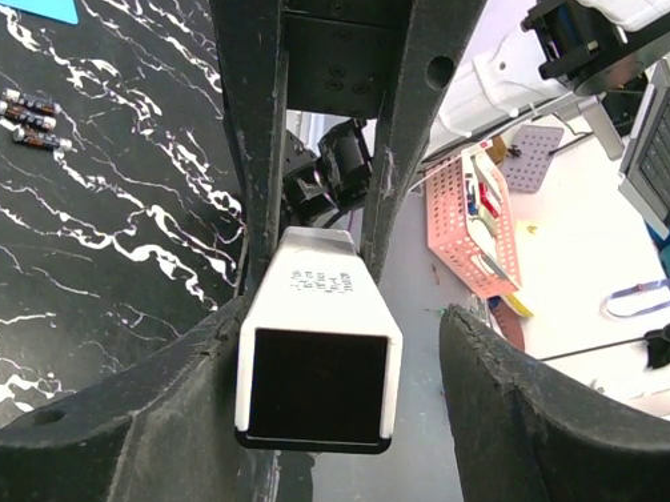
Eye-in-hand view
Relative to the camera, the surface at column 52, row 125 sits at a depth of 464 millimeters.
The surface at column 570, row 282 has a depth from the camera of 2703 millimeters.
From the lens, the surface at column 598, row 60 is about 446 millimeters away.
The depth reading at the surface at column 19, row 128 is 440 millimeters.
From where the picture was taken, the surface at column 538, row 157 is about 3230 millimeters away.
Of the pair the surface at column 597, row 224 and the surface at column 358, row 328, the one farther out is the surface at column 597, row 224.
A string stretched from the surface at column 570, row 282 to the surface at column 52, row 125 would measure 2627 millimeters.
